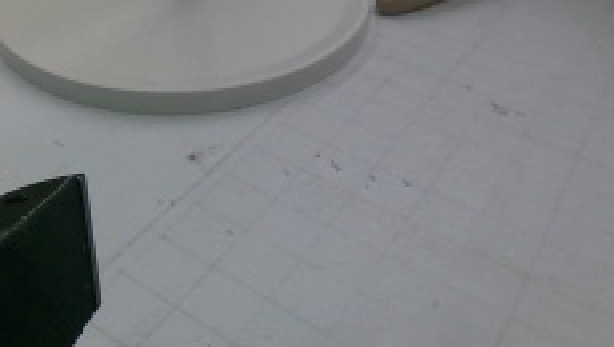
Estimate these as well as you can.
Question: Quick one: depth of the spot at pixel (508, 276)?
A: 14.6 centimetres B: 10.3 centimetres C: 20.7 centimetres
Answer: C

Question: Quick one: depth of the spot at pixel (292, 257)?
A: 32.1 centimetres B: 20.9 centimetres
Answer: B

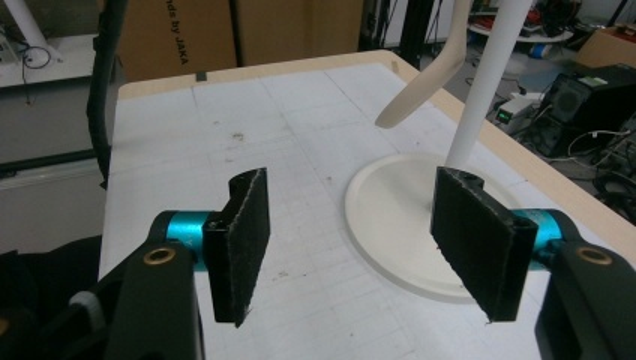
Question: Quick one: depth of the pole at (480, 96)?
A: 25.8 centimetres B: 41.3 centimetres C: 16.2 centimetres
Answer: A

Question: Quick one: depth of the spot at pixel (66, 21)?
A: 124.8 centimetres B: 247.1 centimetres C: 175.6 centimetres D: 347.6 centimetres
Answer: B

